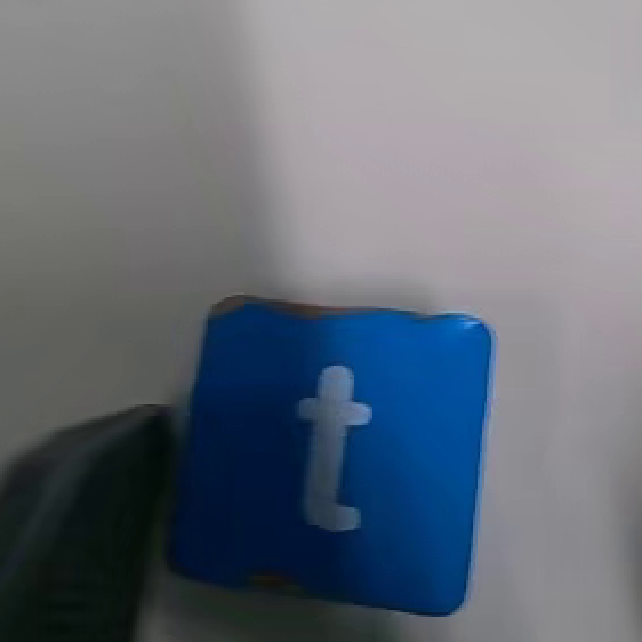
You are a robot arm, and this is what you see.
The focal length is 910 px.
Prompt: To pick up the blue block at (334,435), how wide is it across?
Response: 0.03 metres

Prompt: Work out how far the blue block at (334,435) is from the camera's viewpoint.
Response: 0.09 metres

